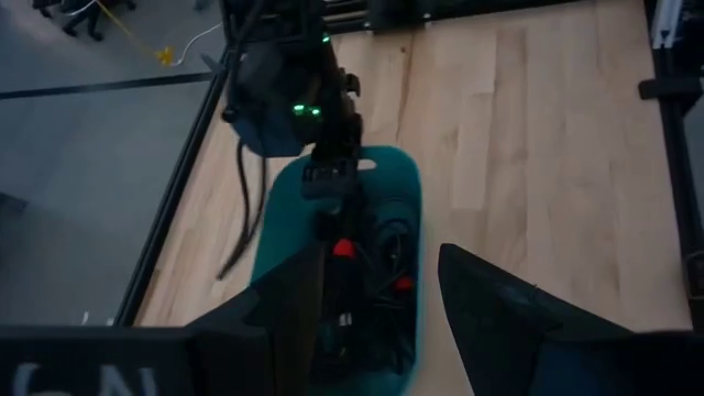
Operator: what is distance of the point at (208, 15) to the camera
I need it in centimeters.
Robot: 254.4 cm, roughly.
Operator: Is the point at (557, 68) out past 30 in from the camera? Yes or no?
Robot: no
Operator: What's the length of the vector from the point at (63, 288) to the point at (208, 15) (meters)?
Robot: About 1.990 m apart.
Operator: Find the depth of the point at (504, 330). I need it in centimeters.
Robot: About 7.0 cm.
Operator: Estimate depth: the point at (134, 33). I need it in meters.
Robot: About 2.770 m.
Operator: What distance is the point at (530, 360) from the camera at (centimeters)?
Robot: 6.2 cm, roughly.
